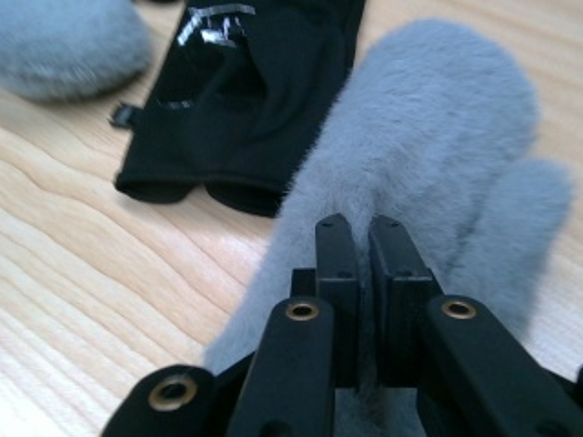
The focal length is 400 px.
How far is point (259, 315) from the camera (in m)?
0.121
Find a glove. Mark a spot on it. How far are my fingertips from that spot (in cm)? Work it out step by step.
Where the fingertips would meet: at (354, 241), depth: about 11.2 cm
Glove: at (381, 173), depth: about 13.7 cm
Forward = object depth - fingertip depth = 13.7 - 11.2 = 2.5 cm
Right of the fingertips: about 1.1 cm
Down from the fingertips: about -2.2 cm
Straight-line distance = sqrt(forward^2 + right^2 + down^2) = sqrt(2.5^2 + 1.1^2 + (-2.2)^2) = 3.5 cm
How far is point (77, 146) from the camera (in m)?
0.186
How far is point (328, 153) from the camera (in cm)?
14.7
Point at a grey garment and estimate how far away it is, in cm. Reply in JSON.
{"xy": [59, 50], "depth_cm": 17.5}
